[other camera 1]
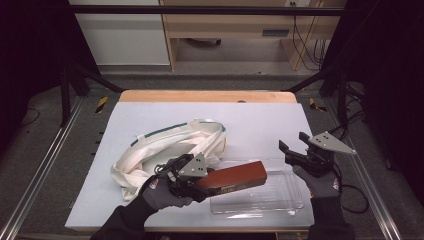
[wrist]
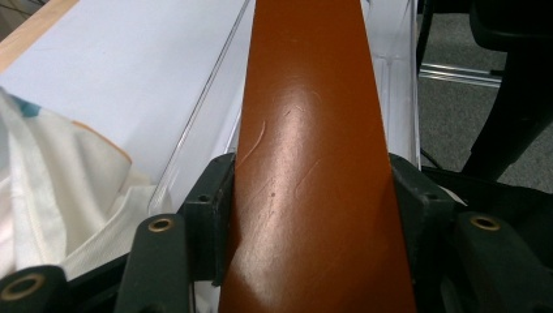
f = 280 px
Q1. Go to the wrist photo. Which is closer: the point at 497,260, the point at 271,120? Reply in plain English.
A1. Between the point at 271,120 and the point at 497,260, the nearer to the camera turns out to be the point at 497,260.

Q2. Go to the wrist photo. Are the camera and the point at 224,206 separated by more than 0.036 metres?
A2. yes

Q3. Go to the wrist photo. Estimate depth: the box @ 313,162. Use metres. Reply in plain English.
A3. The box @ 313,162 is at a depth of 0.089 metres.

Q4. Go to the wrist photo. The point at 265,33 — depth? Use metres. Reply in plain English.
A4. The camera is separated from the point at 265,33 by 0.127 metres.

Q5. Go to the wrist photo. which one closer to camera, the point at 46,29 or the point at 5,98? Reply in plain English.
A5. From the camera's viewpoint, the closer of the point at 46,29 and the point at 5,98 is the point at 5,98.

